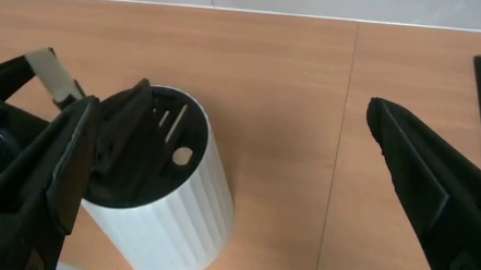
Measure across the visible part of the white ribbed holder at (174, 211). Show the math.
Actual size: about 14.2 cm
Endpoints: (120, 251), (224, 176)
Apparent size = sqrt((224 - 120)^2 + (251 - 176)^2) = 128 px
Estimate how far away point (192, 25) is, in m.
0.765
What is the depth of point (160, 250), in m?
0.383
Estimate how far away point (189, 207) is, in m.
0.355
